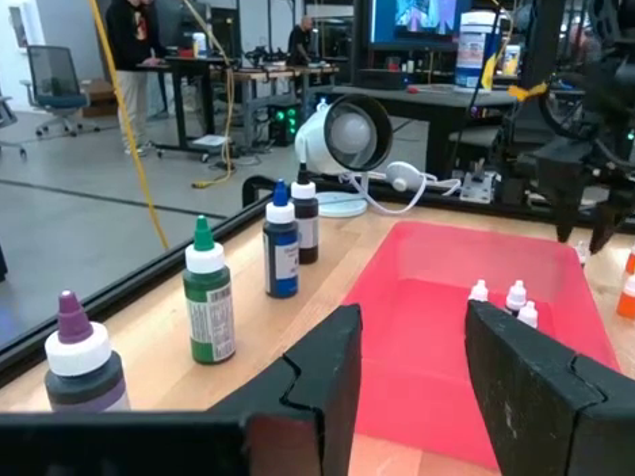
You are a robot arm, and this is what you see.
Query: Could you work out how far sideways the hand must move to line up with the red tray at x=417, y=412?
Result: right: 0.018 metres
Query: would 0.3 metres of forward travel leave the gripper short of the red tray
Result: no
Query: How far are you from the green-capped bottle? Measure from the fingertips.
Result: 0.245 metres
